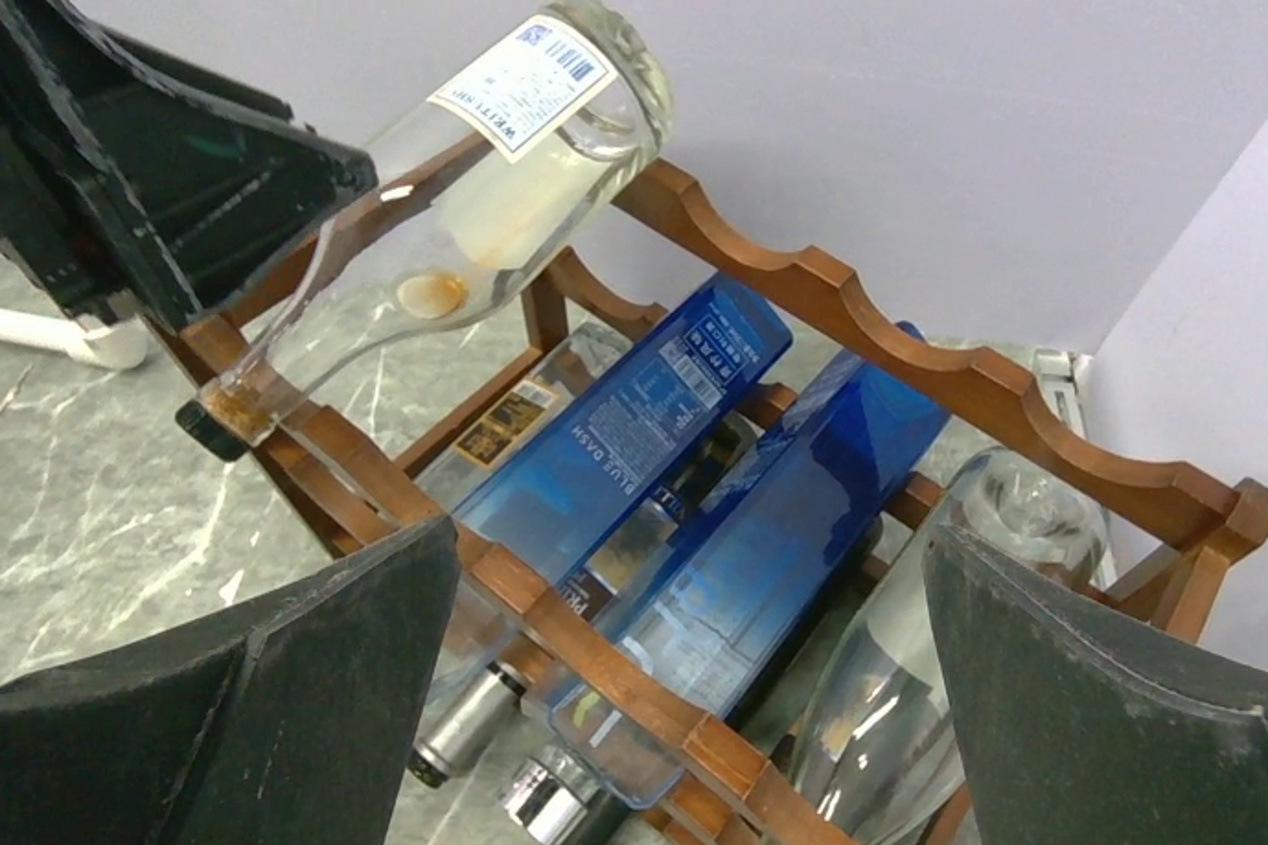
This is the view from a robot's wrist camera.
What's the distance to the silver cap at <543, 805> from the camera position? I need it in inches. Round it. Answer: 12 inches
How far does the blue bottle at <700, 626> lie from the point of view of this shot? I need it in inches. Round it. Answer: 14 inches
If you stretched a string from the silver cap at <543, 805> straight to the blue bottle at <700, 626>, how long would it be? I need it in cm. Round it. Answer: 9 centimeters
